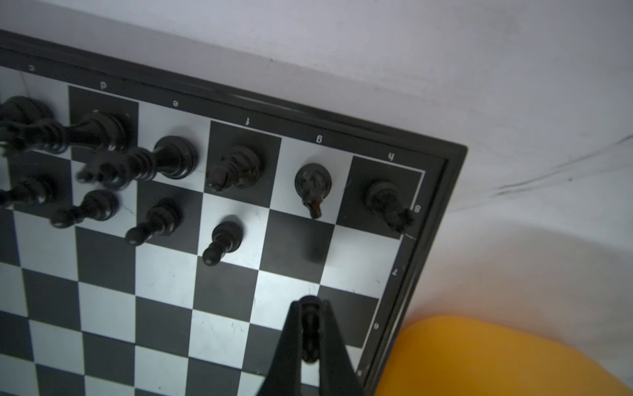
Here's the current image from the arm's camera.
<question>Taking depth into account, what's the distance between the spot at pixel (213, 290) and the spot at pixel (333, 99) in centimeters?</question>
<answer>12.4</answer>
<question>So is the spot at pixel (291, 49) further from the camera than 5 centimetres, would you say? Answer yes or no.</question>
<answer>yes</answer>
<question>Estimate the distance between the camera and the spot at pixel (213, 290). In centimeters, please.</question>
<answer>13.1</answer>
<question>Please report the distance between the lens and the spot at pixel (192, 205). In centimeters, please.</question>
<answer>11.9</answer>
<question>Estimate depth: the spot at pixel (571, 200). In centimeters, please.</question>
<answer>12.8</answer>
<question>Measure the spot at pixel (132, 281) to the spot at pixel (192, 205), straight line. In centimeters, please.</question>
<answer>6.3</answer>
